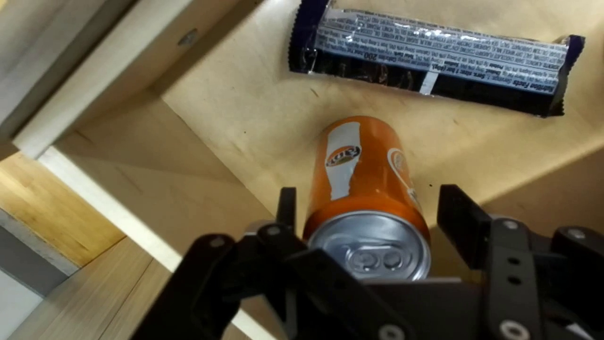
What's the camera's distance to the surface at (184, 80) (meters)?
0.222 m
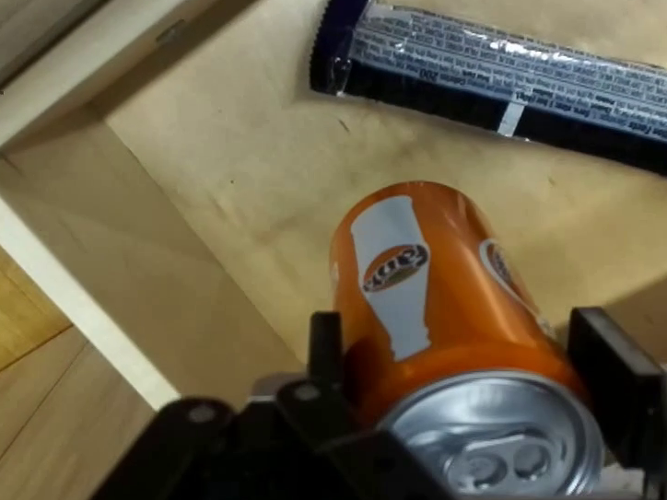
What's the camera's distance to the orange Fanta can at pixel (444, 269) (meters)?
0.165 m
